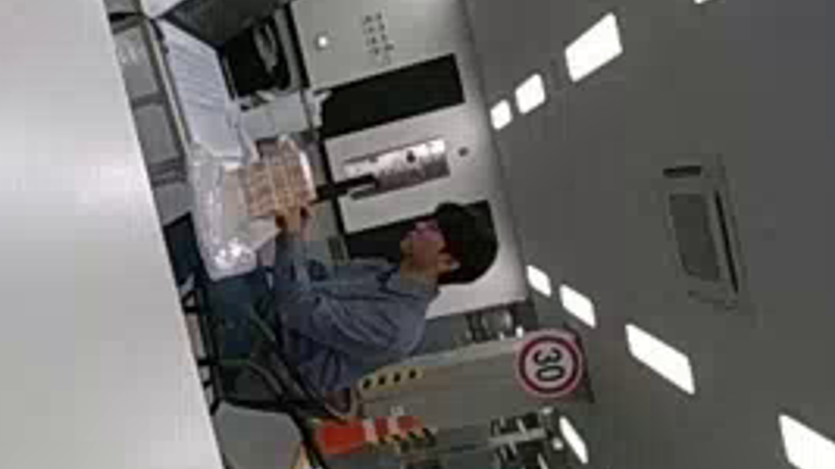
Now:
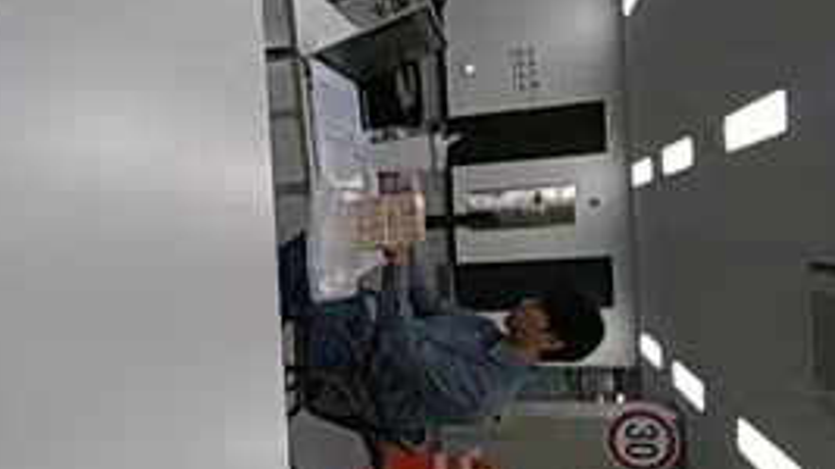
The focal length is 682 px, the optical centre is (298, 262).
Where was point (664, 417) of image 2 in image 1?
[564, 338]
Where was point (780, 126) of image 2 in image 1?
[615, 49]
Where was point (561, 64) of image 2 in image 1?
[408, 24]
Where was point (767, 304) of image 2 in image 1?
[633, 216]
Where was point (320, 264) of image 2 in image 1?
[212, 238]
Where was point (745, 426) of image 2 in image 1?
[634, 331]
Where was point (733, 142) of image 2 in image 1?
[577, 71]
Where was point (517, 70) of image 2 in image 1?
[369, 36]
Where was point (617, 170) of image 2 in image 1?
[478, 118]
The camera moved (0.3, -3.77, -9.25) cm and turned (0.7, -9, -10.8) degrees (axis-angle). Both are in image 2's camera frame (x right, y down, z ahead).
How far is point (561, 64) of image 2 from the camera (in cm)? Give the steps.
In image 1: (408, 24)
Lens distortion: small
Without the rotation = (408, 24) rotated by (-0.7, 9, 10.8) degrees = (565, 59)
Parallax in y = 59 - 64 = -5 px, too small to triangulate
Depth ~ 810.8 cm
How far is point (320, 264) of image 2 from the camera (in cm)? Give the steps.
In image 1: (212, 238)
Lens distortion: small
Without the rotation = (212, 238) rotated by (-0.7, 9, 10.8) degrees = (324, 241)
Parallax in y = 241 - 264 = -23 px
Pixels from centre = 241 - 262 = -21 px
Depth = (focal length * move down - pixels from centre * move ahead) / parallax = (682 * (-3.77) - (-21) * (-9.25)) / (-23) = (-2571.14 - 194.25) / (-23) = -2765.39 / (-23) = 120.2 cm
